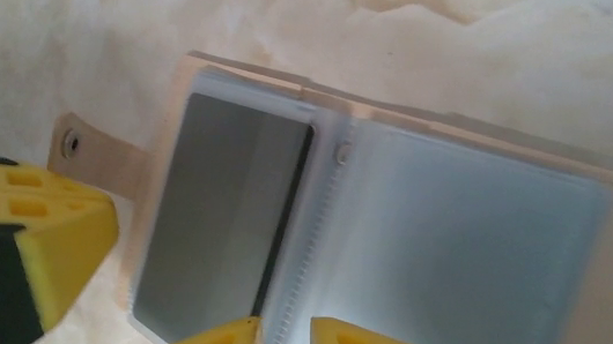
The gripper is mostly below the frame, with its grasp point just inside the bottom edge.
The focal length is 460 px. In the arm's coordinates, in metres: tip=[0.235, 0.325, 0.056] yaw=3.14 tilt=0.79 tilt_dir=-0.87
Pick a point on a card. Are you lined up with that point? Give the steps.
Card: at (222, 221)
Spot straight below the gripper: (359, 310)
Offset right in the picture ~ -0.048 m
Offset up in the picture ~ 0.024 m
Picture right, in the arm's axes = (cos(yaw), sin(yaw)) = (cos(3.14), sin(3.14)) = (-1.000, 0.002)
Picture up, in the arm's axes = (-sin(yaw), cos(yaw)) = (-0.002, -1.000)
Move = offset right * picture right + offset up * picture up = -0.048 * (-1.000, 0.002) + 0.024 * (-0.002, -1.000) = (0.048, -0.024) m
Target = tip + move = (0.235, 0.325) + (0.048, -0.024) = (0.283, 0.301) m
Distance to move = sqrt(0.048**2 + (-0.024)**2) = 0.054 m
Lined up (within 0.02 m)? 0.054 >= 0.02, so no
